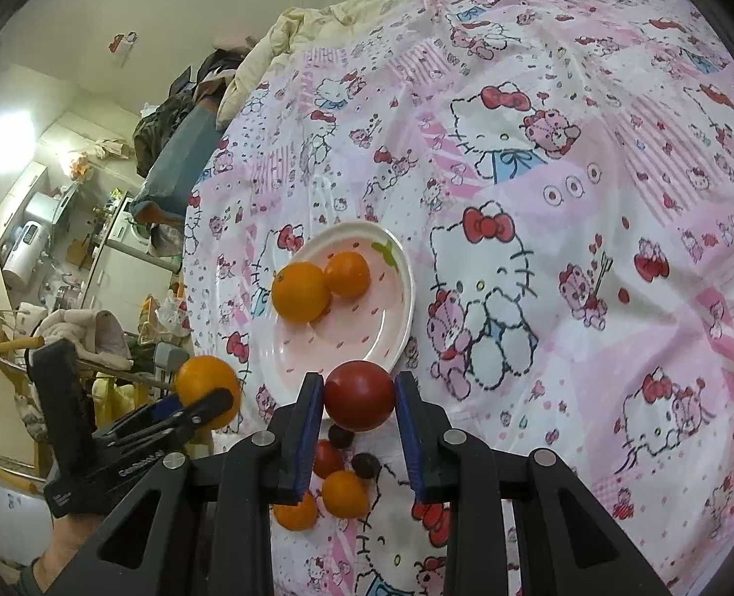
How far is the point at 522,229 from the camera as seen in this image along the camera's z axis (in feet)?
0.636

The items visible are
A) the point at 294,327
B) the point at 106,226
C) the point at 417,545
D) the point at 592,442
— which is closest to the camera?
the point at 592,442

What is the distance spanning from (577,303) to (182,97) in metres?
1.078

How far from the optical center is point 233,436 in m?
0.324

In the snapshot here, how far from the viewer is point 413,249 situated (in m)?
0.264

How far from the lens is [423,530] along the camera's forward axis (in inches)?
6.37

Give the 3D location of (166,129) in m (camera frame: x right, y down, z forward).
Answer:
(-0.604, -0.520, 0.662)

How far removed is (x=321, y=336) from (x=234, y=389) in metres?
0.116

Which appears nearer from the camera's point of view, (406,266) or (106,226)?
(406,266)

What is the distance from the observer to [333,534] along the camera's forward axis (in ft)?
0.684

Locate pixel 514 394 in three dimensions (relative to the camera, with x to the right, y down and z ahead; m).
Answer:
(0.097, 0.063, 0.175)

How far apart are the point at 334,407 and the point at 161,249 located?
3.021 feet

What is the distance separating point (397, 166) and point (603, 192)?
21.6 centimetres

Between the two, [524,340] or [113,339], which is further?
[113,339]

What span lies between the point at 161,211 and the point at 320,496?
0.556 m

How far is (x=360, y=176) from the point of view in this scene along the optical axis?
0.342m

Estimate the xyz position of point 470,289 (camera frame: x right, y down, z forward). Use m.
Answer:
(0.075, -0.006, 0.211)

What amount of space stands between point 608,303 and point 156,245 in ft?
3.320

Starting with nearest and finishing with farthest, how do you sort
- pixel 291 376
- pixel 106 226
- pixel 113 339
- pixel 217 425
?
pixel 217 425 → pixel 291 376 → pixel 113 339 → pixel 106 226

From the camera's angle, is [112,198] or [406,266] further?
[112,198]

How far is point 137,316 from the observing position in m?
1.930

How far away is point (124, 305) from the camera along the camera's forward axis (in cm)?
186.9

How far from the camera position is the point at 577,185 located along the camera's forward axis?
7.02 inches
